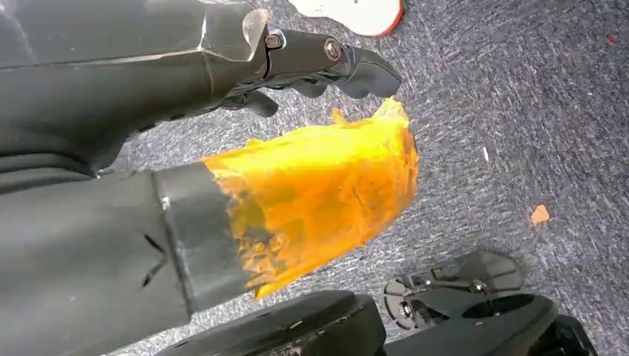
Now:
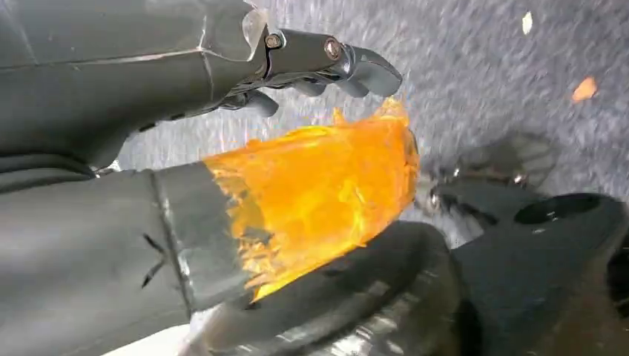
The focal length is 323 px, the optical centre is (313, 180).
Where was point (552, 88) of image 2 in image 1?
[512, 210]
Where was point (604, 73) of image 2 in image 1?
[555, 201]
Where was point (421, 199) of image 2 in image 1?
[394, 310]
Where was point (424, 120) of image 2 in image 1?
[400, 229]
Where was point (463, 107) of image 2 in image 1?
[436, 220]
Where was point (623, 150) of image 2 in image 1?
[583, 276]
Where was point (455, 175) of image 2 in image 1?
[427, 284]
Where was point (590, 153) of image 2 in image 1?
[553, 276]
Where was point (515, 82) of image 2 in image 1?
[480, 202]
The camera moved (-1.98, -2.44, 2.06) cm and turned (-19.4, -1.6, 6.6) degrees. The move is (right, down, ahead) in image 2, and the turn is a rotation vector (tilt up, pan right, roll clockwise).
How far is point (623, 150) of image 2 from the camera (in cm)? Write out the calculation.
In image 1: (583, 276)
Lens distortion: small
Without the rotation = (583, 276) rotated by (19.4, 1.6, -6.6) degrees = (594, 133)
Disparity in x = 594 - 623 = -29 px
Pixels from centre = 594 - 313 = 281 px
Depth = (focal length × move right - pixels from centre × move ahead) / disparity = (323 × (-1.98) - 281 × 2.06) / (-29) = (-639.54 - 578.86) / (-29) = -1218.4 / (-29) = 42.0 cm
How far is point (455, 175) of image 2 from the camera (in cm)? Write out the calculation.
In image 1: (427, 284)
Lens distortion: small
Without the rotation = (427, 284) rotated by (19.4, 1.6, -6.6) degrees = (437, 158)
Disparity in x = 437 - 455 = -18 px
Pixels from centre = 437 - 313 = 124 px
Depth = (focal length × move right - pixels from centre × move ahead) / disparity = (323 × (-1.98) - 124 × 2.06) / (-18) = (-639.54 - 255.44) / (-18) = -894.98 / (-18) = 49.7 cm
